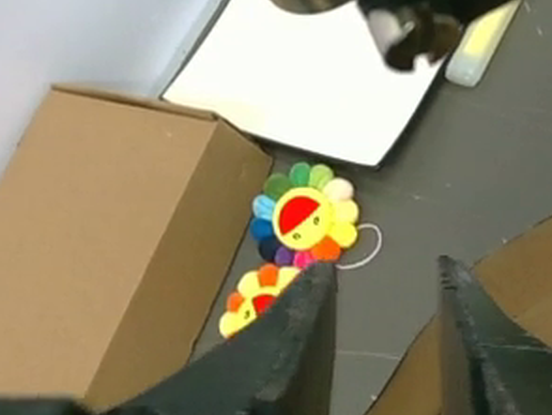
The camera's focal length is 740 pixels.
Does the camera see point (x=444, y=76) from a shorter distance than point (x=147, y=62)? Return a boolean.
true
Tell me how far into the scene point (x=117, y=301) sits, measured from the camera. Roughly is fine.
0.46 metres
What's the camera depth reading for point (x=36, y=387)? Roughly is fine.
0.46 metres
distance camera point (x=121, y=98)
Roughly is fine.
0.53 metres
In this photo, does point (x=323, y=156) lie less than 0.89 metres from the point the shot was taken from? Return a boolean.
true
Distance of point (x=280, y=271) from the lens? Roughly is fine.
0.46 metres
